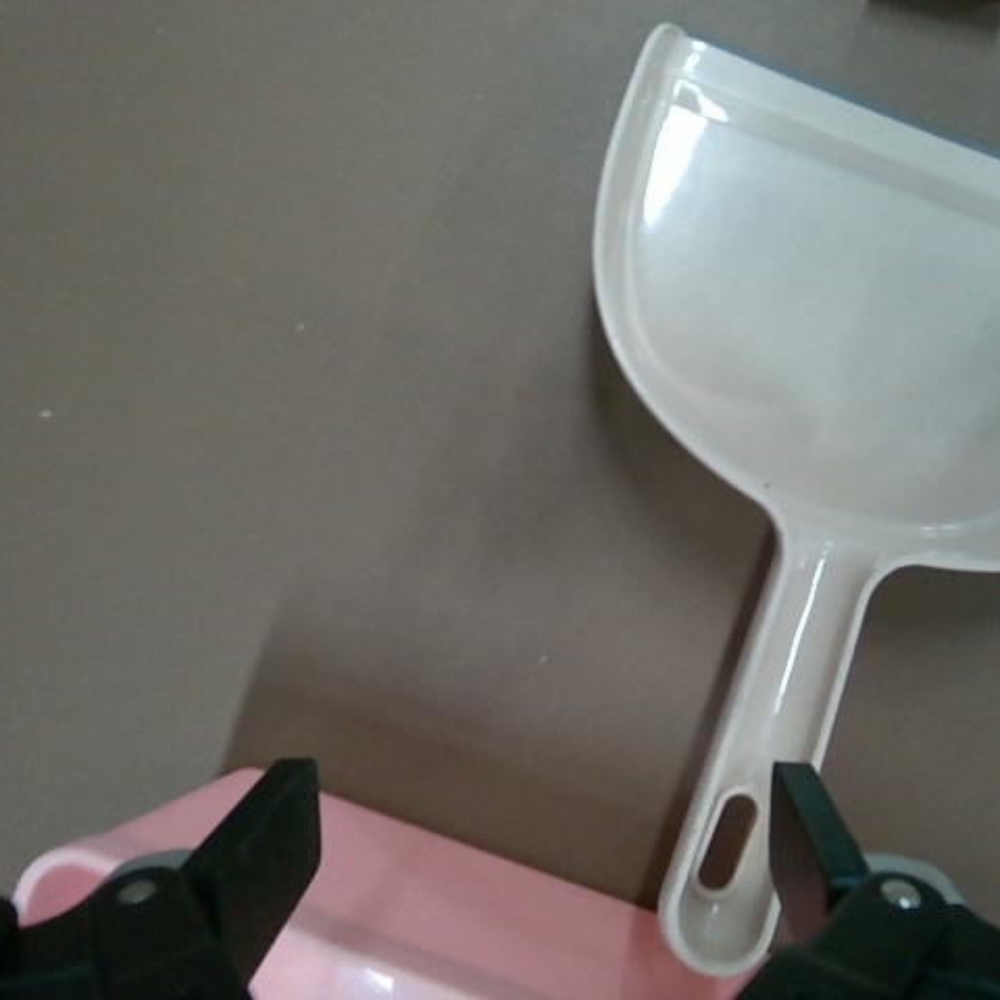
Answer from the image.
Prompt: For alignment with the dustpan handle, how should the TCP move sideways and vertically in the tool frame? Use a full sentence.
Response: Relative to where the gripper currently aims, the dustpan handle lies 0.046 m to the right and 0.056 m down.

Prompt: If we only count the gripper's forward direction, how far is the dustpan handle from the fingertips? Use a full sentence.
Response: Only counting the approach direction, the dustpan handle is forward of the fingertip plane by 0.061 m.

